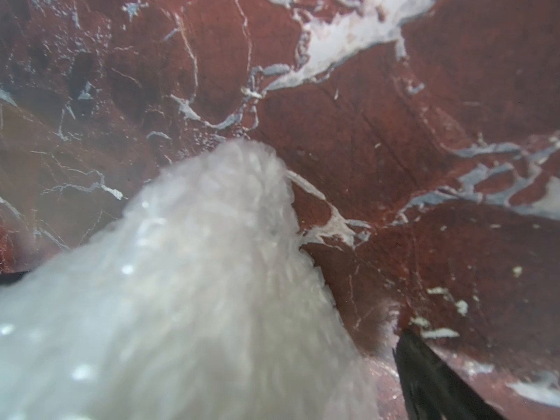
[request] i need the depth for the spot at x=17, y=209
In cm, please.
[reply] 23.7
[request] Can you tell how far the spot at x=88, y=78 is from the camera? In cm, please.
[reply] 14.5
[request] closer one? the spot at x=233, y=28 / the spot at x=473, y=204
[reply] spot at x=473, y=204
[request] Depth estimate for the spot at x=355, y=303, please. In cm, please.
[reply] 10.4
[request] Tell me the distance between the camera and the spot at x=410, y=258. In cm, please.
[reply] 8.8
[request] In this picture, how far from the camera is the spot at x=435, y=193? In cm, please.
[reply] 7.9
